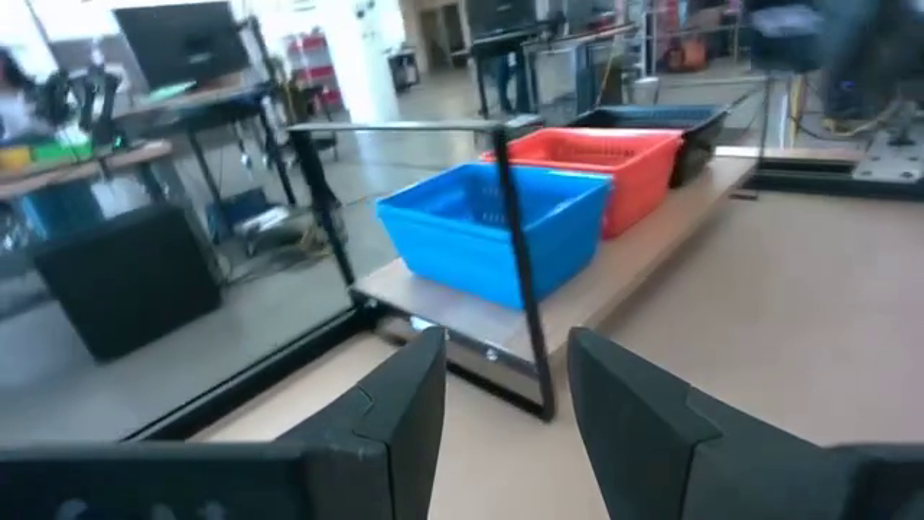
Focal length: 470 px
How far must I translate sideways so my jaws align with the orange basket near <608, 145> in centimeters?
13.4cm to the right

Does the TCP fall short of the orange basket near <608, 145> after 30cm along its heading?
yes

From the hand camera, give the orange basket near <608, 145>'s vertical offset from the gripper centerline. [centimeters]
0.8cm up

